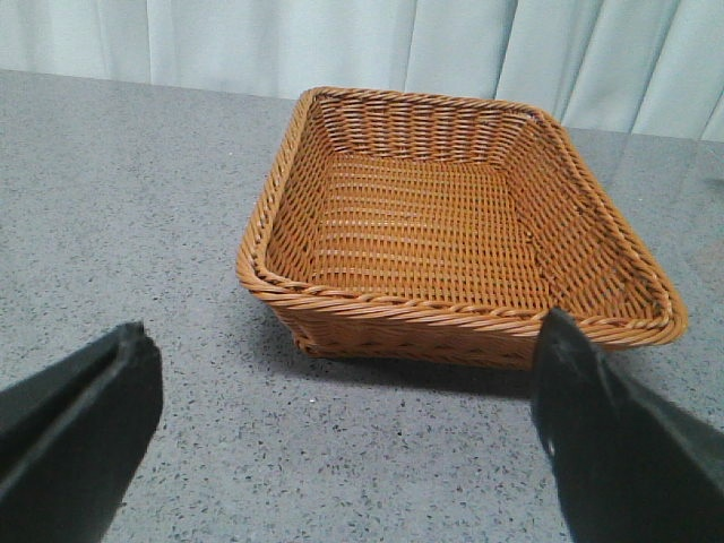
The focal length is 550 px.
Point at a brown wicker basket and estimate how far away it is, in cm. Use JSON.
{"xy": [421, 226], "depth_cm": 44.9}
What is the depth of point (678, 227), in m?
0.516
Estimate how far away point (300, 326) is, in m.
0.299
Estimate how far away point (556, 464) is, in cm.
9.4
